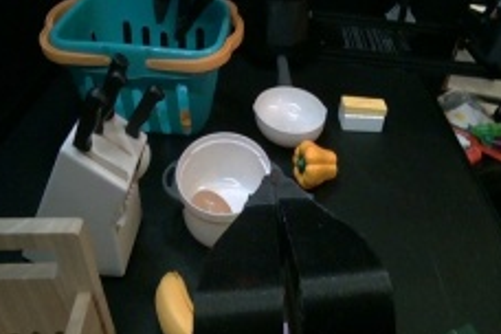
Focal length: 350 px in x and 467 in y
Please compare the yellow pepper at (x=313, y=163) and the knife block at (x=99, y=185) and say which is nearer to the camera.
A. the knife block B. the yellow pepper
A
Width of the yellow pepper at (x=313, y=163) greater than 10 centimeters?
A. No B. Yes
A
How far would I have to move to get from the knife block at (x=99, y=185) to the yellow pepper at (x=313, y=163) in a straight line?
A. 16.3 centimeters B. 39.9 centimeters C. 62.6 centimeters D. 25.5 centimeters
D
